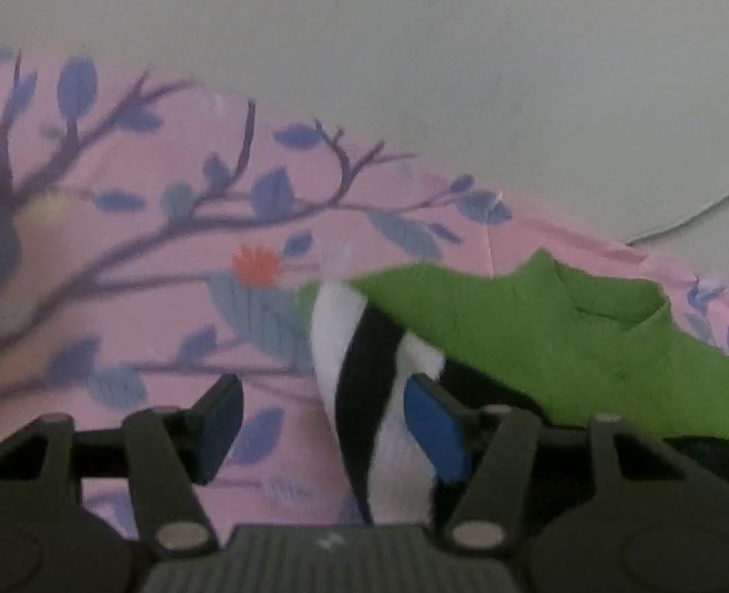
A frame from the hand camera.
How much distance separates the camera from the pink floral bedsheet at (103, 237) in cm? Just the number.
20.6
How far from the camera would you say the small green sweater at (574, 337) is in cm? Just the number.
28.5
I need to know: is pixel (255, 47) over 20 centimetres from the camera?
Yes.
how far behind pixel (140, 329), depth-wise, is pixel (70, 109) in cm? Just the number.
5.2
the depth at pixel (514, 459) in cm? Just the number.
8.1
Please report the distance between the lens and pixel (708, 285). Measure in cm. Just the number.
40.2
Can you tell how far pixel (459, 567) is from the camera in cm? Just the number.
5.5
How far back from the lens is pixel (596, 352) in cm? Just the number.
28.5
